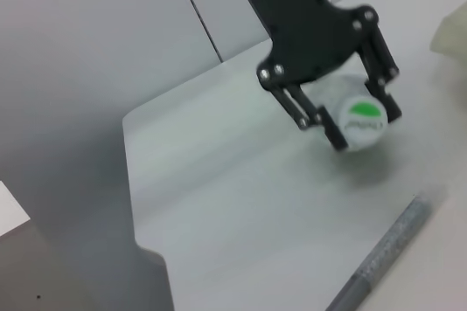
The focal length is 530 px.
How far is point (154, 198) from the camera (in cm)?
55.6
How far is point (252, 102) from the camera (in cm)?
67.0
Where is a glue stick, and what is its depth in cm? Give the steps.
Location: (363, 124)
Endpoints: (334, 121), (370, 94)
Apparent size = sqrt((370 - 334)^2 + (121 - 94)^2) = 45 px
Real size ≈ 3.3 cm
Depth = focal length * real size / apparent size = 530 * 3.3 / 45 = 38.9 cm
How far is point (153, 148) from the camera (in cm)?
67.5
